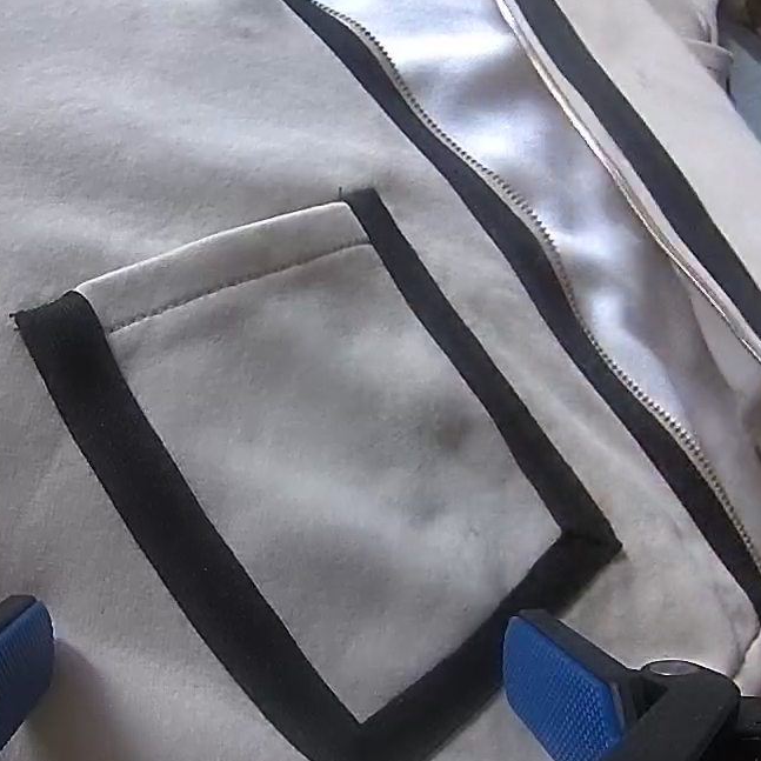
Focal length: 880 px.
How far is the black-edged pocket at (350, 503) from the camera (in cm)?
18.9
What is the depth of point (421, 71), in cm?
28.2
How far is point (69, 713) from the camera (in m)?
0.139
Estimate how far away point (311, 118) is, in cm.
24.2
